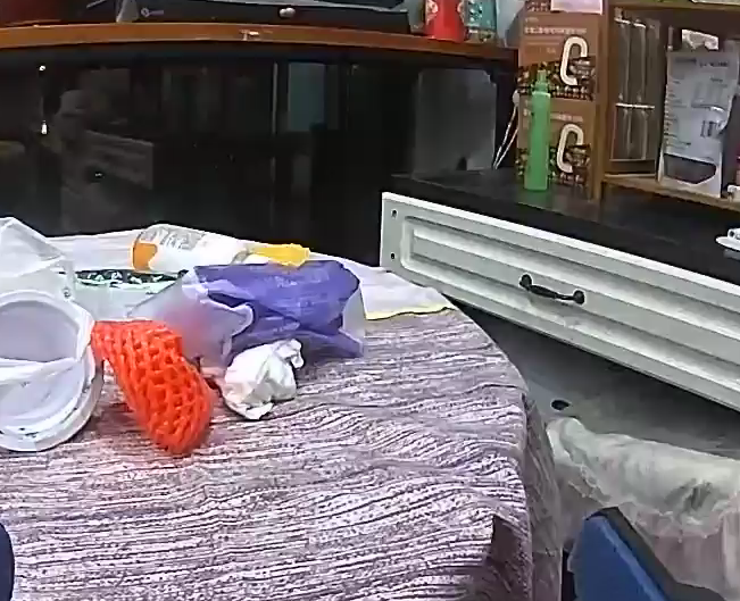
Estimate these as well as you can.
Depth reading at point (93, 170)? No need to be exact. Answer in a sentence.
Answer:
Relative to the camera, point (93, 170) sits at a depth of 228 cm.
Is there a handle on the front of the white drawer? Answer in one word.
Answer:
Yes
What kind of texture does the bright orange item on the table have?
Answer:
It has an open, net-like mesh texture.
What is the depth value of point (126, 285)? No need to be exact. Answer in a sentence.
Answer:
The camera is separated from point (126, 285) by 52 cm.
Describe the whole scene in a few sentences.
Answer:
A cloth-covered table with a rounded edge holds a cluster of odds and ends, including white containers, a purple plastic bag, an orange mesh item and a crumpled white wad. Behind it is a dark, glossy surface under a wooden ledge. To the right, a white-fronted cabinet with a dark top holds a green bottle, with boxes and wooden shelves behind it.
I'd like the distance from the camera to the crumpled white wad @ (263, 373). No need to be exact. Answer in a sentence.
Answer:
In this image, the depth of the crumpled white wad @ (263, 373) is roughly 43 cm.
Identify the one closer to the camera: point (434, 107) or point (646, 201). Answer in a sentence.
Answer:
Between point (434, 107) and point (646, 201), the one closer to the camera is point (646, 201).
